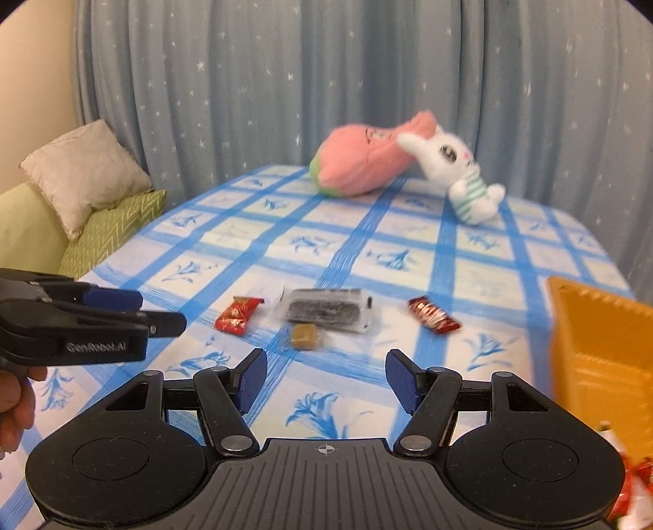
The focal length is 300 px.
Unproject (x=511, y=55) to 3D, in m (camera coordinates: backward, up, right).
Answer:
(-0.418, 0.479, 0.395)

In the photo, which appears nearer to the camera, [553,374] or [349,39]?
[553,374]

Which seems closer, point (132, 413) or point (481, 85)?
point (132, 413)

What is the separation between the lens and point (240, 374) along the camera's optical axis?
0.306 feet

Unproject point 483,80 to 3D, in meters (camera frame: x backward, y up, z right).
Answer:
(-0.499, 0.446, 0.350)

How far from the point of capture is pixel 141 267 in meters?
0.363

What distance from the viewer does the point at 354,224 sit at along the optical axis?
43.9 cm

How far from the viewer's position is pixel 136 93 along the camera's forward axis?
0.790m

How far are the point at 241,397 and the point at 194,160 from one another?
99.3cm

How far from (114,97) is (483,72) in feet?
4.155

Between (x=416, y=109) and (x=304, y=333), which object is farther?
(x=416, y=109)

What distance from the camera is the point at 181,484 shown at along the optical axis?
0.042 m

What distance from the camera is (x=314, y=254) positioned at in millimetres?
372

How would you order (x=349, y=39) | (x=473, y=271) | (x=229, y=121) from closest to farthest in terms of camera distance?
1. (x=473, y=271)
2. (x=349, y=39)
3. (x=229, y=121)

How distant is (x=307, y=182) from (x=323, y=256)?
0.307m

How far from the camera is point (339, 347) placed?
25.4cm

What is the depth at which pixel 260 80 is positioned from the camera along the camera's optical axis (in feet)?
2.201

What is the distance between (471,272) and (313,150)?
1.862ft

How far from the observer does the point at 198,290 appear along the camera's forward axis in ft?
1.054

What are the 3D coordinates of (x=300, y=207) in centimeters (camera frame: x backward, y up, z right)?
(-49.8, 12.4, -3.9)

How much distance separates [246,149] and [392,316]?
2.421 ft

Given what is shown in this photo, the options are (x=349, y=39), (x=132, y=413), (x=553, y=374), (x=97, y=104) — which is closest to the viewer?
(x=132, y=413)

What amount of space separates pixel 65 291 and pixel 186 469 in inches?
7.68
